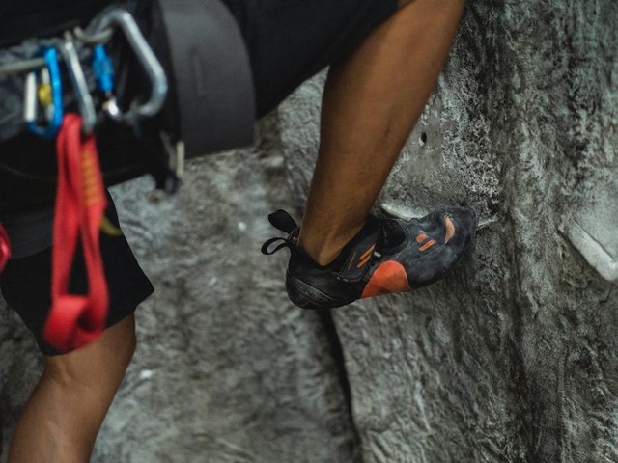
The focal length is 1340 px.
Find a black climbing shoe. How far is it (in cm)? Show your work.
Pixel: (376, 257)
Endpoints: (287, 276), (474, 235)
Size in pixels = √((474 − 287)² + (276 − 235)²) = 191 px
Real size ≈ 25.1 cm
Depth = focal length × real size / size in pixels = 1340 × 25.1 / 191 = 176.1 cm
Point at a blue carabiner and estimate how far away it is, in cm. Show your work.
Pixel: (54, 97)
Endpoints: (42, 136), (50, 47)
Size in pixels = √((50 − 42)² + (136 − 47)²) = 89 px
Real size ≈ 8.6 cm
Depth = focal length × real size / size in pixels = 1340 × 8.6 / 89 = 129.5 cm
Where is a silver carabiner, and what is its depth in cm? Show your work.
Pixel: (143, 59)
Endpoints: (119, 8), (154, 115)
Size in pixels = √((154 − 119)² + (115 − 8)²) = 113 px
Real size ≈ 10.8 cm
Depth = focal length × real size / size in pixels = 1340 × 10.8 / 113 = 128.1 cm
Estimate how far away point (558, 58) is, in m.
1.61
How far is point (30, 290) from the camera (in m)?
1.61
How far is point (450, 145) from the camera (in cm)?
183.3
